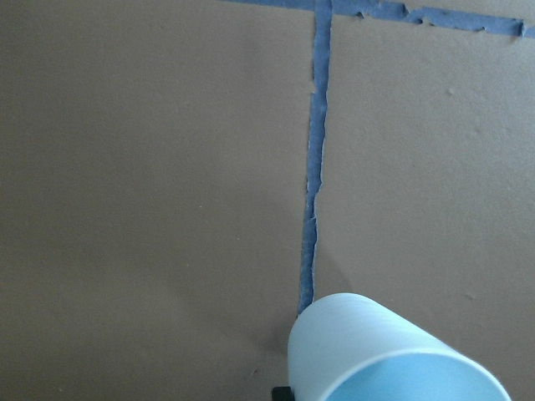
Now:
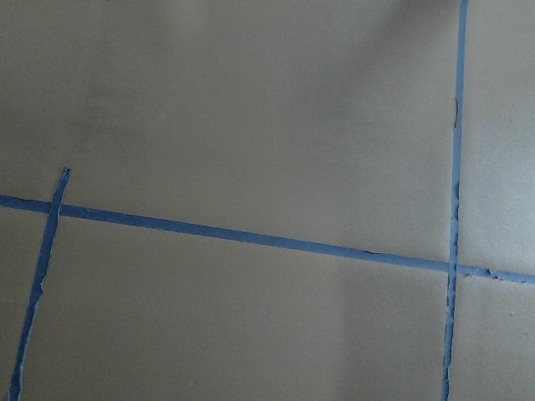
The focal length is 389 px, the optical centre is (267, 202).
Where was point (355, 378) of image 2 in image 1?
[116, 226]
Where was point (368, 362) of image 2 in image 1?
[140, 197]
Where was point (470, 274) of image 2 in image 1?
[362, 15]
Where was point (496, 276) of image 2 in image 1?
[418, 19]
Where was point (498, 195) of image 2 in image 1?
out of view
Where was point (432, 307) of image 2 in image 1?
[277, 84]
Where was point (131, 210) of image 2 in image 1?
out of view
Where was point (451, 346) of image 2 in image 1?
[321, 157]
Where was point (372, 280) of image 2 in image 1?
[134, 30]
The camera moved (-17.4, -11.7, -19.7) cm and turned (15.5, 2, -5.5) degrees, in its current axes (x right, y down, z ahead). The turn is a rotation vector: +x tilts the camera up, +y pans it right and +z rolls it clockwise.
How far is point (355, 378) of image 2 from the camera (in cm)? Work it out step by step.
Match in image 1: (116, 226)
Lens distortion: small
With the camera's turn undone = (116, 226) rotated by (-15.5, -2, 5.5) degrees = (85, 320)
Parallax in x = 85 - 355 = -270 px
Pixels from centre = 85 - 267 = -182 px
Depth = (focal length * move right - pixels from centre * move ahead) / parallax = (389 * (-17.4) - (-182) * (-19.7)) / (-270) = (-6768.6 - 3585.4) / (-270) = -10354 / (-270) = 38.3 cm
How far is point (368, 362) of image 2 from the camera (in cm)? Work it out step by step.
Match in image 1: (140, 197)
Lens distortion: small
With the camera's turn undone = (140, 197) rotated by (-15.5, -2, 5.5) degrees = (117, 291)
Parallax in x = 117 - 368 = -251 px
Pixels from centre = 117 - 267 = -150 px
Depth = (focal length * move right - pixels from centre * move ahead) / parallax = (389 * (-17.4) - (-150) * (-19.7)) / (-251) = (-6768.6 - 2955) / (-251) = -9723.6 / (-251) = 38.7 cm
